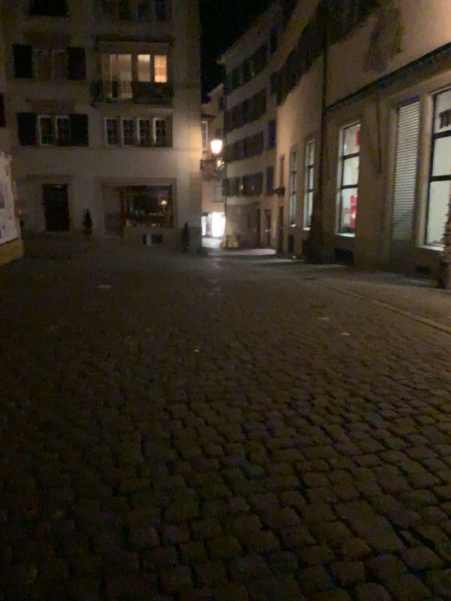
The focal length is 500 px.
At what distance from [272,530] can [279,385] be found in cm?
181

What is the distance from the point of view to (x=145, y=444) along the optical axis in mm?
2869

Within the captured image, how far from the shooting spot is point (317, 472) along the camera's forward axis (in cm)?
260

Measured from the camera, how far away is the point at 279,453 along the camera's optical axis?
279 cm

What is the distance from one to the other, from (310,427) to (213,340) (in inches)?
79.0

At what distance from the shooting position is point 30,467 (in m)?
2.60

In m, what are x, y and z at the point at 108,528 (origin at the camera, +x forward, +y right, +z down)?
(2.09, -0.48, 0.97)

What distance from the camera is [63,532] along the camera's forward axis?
206cm

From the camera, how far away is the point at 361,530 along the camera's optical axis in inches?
83.6

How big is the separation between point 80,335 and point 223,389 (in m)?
1.87

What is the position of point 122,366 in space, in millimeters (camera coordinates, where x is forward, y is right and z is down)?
(4180, -851, 602)

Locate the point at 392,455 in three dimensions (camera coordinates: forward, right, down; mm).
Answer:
(2758, 920, 887)

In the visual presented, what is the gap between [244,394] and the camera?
12.0 ft

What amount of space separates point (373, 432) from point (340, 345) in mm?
1865

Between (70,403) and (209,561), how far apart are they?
180cm

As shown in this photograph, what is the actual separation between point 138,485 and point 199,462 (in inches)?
14.8

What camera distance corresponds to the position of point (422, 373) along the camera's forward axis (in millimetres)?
4211

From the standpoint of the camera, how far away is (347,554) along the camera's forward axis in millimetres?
1978
